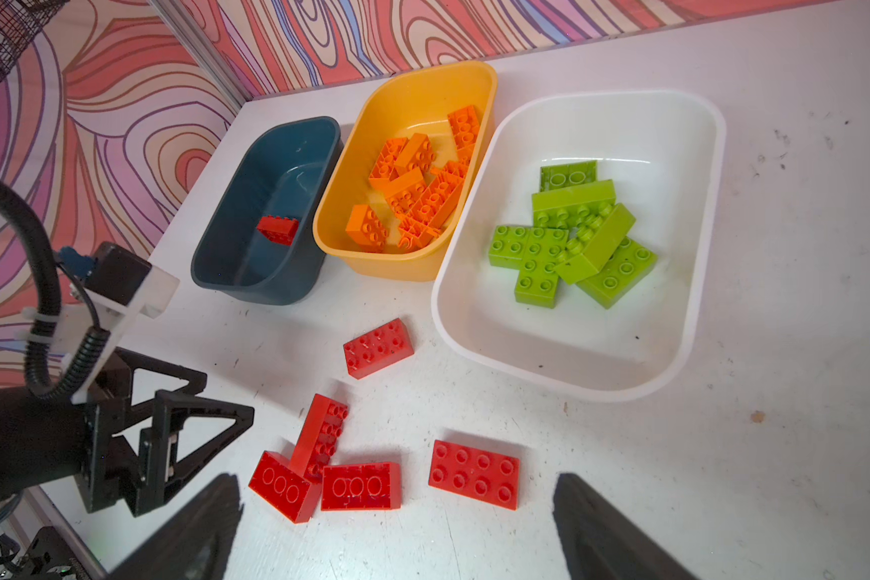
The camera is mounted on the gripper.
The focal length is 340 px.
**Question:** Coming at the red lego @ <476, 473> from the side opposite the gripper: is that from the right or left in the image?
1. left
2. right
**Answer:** 2. right

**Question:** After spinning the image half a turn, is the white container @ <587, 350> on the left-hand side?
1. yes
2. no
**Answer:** 1. yes

